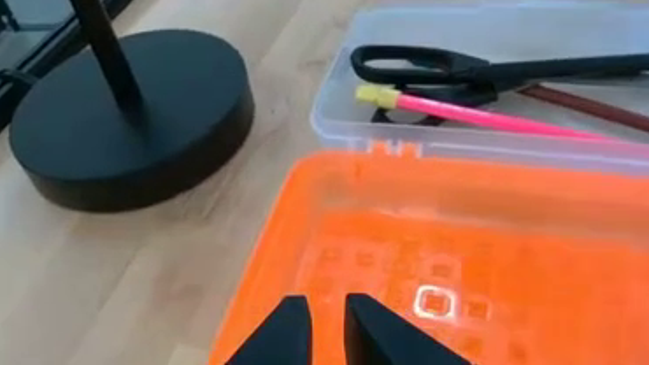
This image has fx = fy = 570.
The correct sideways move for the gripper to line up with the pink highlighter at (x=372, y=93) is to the right.
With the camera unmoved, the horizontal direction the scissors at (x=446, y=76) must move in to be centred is left.
